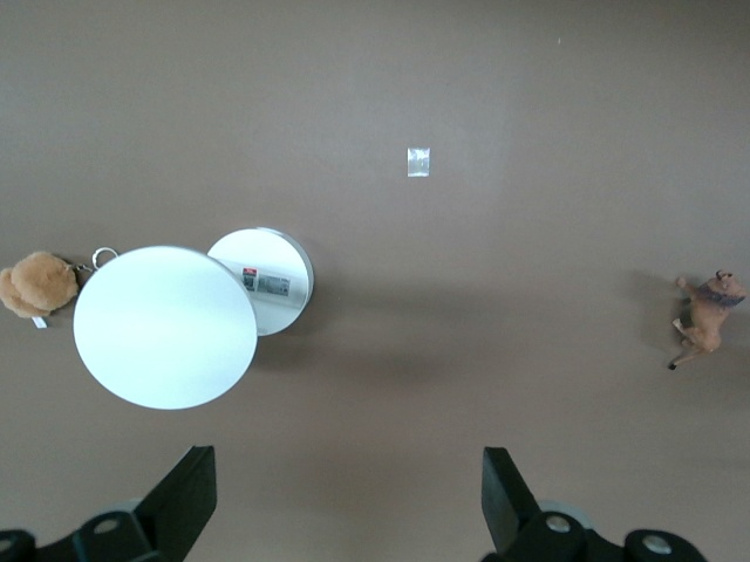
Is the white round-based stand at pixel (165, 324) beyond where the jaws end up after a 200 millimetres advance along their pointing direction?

no

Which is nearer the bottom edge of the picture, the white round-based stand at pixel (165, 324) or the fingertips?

The fingertips are nearer the bottom of the picture than the white round-based stand at pixel (165, 324).

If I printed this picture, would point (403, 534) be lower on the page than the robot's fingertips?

Yes.

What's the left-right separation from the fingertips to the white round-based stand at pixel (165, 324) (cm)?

Roughly 13.4 centimetres left.

